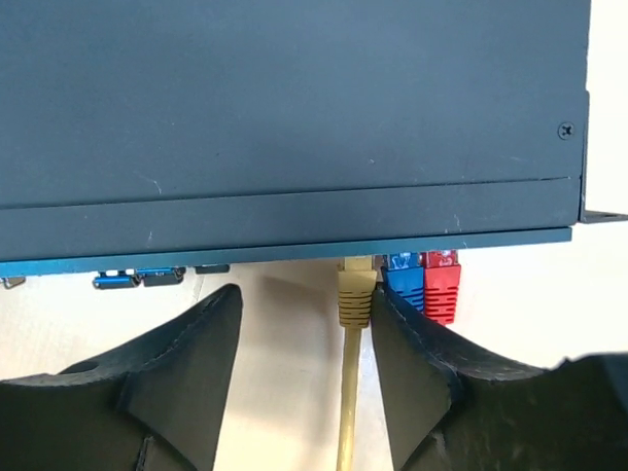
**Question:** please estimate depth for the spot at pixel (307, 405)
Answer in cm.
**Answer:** It's 17.9 cm away.

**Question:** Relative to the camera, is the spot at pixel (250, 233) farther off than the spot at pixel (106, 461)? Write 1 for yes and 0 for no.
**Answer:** 1

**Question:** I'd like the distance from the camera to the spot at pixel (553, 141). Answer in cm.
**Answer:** Approximately 12.9 cm.

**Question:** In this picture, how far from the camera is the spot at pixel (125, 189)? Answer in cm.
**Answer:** The camera is 12.4 cm from the spot at pixel (125, 189).

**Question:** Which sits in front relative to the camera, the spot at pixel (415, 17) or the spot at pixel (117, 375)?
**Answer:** The spot at pixel (117, 375) is closer to the camera.

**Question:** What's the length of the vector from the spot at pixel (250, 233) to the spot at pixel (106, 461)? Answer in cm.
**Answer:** 7.7 cm

